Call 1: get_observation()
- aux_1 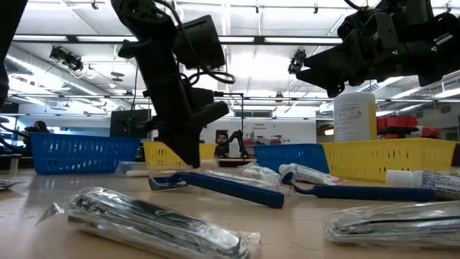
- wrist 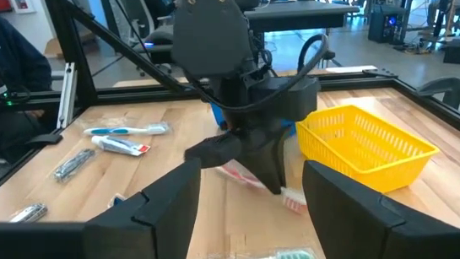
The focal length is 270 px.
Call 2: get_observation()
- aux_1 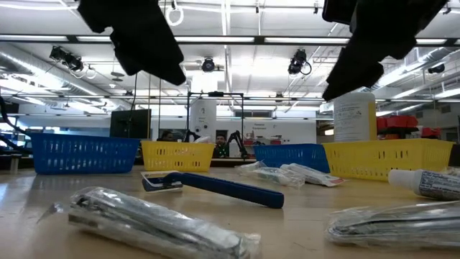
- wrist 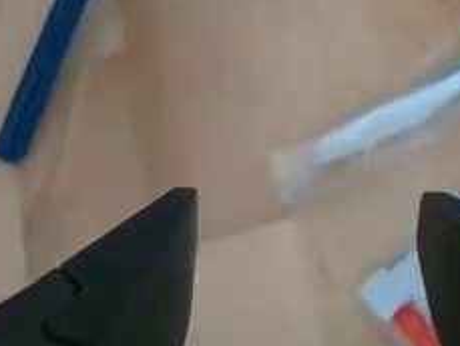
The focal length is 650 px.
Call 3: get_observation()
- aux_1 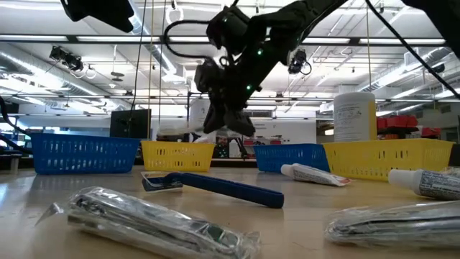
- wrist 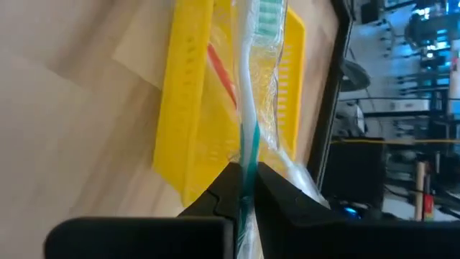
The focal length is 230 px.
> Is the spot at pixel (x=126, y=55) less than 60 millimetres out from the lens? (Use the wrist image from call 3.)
no
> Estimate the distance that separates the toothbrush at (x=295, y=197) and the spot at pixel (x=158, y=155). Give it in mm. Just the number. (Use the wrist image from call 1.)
227
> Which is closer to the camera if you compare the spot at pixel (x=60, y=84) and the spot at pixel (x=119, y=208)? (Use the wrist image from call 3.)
spot at pixel (x=60, y=84)
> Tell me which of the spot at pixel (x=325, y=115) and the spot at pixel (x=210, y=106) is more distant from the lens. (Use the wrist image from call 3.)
spot at pixel (x=325, y=115)
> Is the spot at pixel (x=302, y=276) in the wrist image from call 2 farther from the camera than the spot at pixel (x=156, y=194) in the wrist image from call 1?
yes
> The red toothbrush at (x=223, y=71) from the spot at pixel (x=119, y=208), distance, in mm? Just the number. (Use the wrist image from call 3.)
120
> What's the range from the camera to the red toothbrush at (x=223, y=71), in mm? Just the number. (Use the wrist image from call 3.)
180
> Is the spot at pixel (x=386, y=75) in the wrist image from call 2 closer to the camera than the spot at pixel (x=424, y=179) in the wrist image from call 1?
yes
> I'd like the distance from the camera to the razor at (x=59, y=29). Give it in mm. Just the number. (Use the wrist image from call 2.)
243
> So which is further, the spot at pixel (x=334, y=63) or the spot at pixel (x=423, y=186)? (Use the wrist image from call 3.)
spot at pixel (x=423, y=186)
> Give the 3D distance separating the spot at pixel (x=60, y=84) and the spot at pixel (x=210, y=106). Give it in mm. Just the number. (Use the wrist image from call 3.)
93
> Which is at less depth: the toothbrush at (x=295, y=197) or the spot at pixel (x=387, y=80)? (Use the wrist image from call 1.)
toothbrush at (x=295, y=197)
